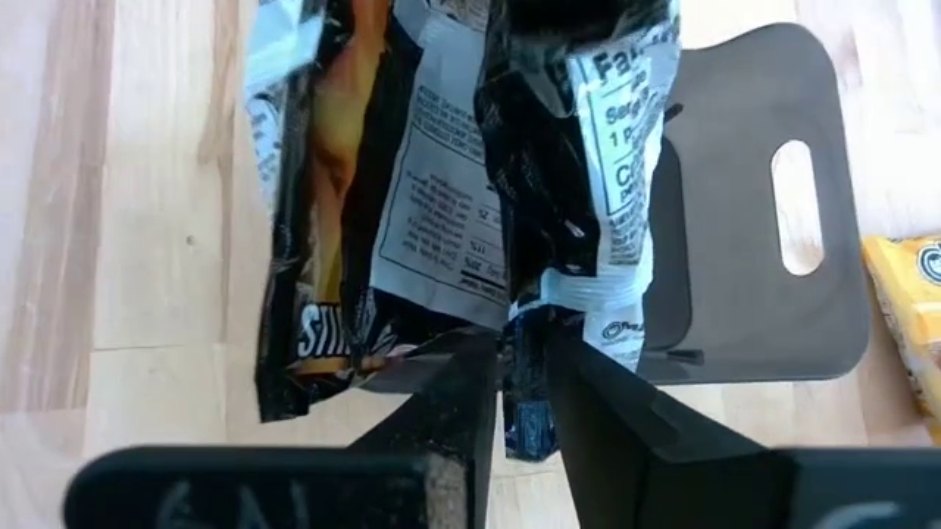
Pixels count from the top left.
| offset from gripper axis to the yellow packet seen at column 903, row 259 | Right: 9.0 inches / down: 1.2 inches. |
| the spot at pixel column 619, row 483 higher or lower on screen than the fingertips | Lower. |
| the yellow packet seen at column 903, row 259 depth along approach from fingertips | 5.9 inches. |
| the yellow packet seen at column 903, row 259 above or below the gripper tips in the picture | Above. |
